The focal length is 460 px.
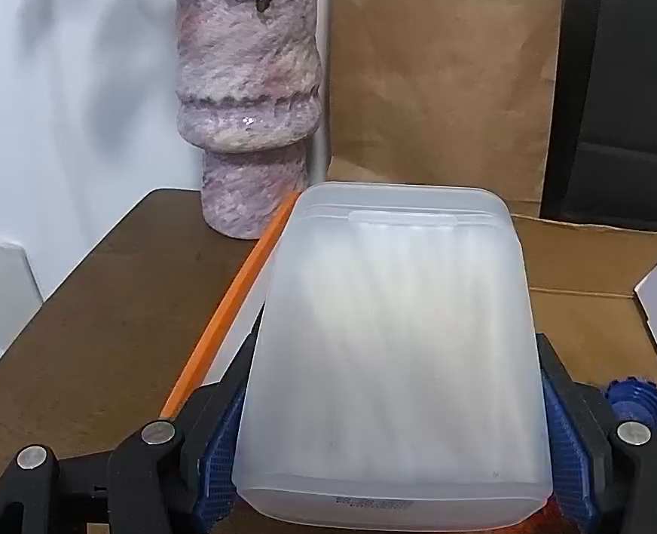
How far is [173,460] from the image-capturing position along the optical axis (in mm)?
74

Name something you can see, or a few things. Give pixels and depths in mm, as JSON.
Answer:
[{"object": "frosted plastic container", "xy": [395, 353], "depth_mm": 92}, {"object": "worktop", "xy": [97, 345], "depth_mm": 315}]

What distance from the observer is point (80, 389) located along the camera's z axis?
0.922ft

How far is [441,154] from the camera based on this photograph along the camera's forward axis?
15.20 inches

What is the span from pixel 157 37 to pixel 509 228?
47.2 centimetres

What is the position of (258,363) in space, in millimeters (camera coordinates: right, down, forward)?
(-15, 20, 94)

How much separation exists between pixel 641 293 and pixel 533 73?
21.1 centimetres

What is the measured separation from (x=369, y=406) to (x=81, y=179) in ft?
2.026

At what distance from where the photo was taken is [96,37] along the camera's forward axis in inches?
17.85

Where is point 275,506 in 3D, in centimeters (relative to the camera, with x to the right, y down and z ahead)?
(-1.2, 4.8, 8.4)

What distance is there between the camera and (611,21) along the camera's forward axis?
26.0 centimetres

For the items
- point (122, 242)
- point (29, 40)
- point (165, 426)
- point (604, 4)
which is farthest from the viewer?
point (29, 40)

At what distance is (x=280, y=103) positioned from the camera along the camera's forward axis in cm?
35.2

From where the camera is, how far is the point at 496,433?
0.264 ft

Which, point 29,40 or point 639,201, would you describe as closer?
point 639,201

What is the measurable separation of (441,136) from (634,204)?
0.595 ft

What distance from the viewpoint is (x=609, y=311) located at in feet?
1.090

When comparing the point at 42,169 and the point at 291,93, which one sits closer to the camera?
the point at 291,93
